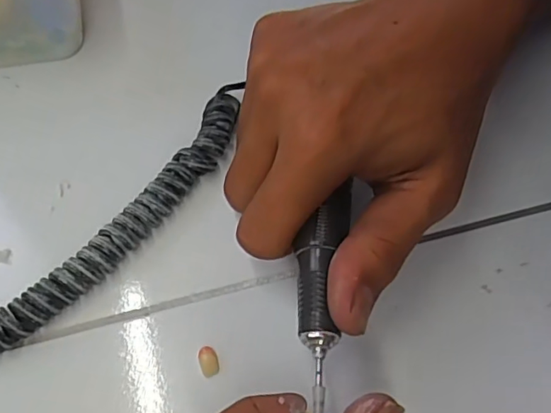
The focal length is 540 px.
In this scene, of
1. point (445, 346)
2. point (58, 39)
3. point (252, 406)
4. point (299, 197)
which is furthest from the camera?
point (58, 39)

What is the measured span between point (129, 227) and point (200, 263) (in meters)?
0.04

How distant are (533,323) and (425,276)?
51 millimetres

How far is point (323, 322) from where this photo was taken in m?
0.20

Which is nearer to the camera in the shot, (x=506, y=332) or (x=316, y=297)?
(x=316, y=297)

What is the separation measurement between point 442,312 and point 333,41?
12.7 centimetres

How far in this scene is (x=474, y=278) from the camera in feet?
0.82

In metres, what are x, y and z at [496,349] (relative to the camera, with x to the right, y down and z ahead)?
(0.097, 0.063, 0.237)

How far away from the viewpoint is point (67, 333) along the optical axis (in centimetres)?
23.2

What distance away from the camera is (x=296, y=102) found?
200 mm

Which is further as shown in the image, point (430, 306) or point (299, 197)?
point (430, 306)

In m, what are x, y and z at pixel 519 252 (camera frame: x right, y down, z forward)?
(0.117, 0.022, 0.259)

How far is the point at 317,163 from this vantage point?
0.20 meters

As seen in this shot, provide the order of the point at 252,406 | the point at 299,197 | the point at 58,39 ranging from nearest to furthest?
the point at 252,406 → the point at 299,197 → the point at 58,39

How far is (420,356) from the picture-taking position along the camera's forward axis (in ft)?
0.76

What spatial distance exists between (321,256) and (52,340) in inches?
4.73

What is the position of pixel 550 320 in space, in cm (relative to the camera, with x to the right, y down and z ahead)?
(12.4, 5.1, 24.4)

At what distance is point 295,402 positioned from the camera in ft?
0.63

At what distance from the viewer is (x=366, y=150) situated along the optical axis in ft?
0.66

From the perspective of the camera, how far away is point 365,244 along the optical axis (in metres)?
0.20

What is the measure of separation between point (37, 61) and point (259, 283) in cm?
17.8

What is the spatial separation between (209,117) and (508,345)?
174mm
